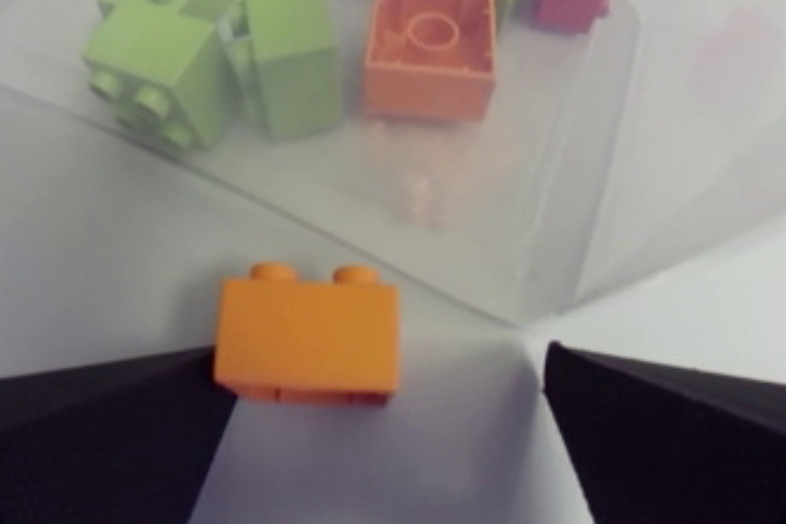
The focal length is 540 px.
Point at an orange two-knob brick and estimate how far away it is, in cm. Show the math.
Location: (308, 333)
Opposite edges: (218, 332), (397, 332)
Apparent span = 397 − 218 = 179 px
Physical span ≈ 3.1 cm
Distance from the camera = focal length × physical span / apparent span = 540 × 3.1 / 179 = 9.4 cm
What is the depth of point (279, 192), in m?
0.135
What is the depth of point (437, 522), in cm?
10.4
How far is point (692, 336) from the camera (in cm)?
12.5
